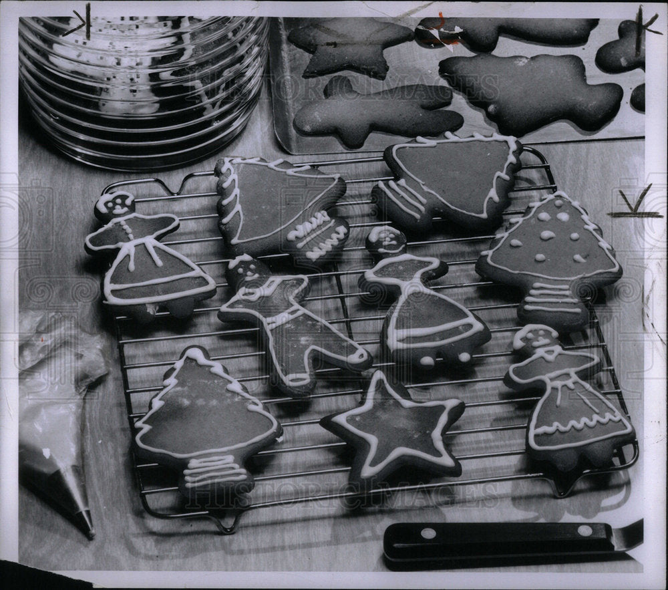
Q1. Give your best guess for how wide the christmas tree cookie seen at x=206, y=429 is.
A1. 9.0 cm

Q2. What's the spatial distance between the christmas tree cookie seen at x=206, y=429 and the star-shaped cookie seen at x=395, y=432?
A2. 11.0 cm

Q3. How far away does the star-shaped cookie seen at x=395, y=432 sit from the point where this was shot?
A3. 70.9 cm

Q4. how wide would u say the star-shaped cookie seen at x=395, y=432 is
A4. 7.0 cm

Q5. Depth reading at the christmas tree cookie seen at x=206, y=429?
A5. 71.0 cm

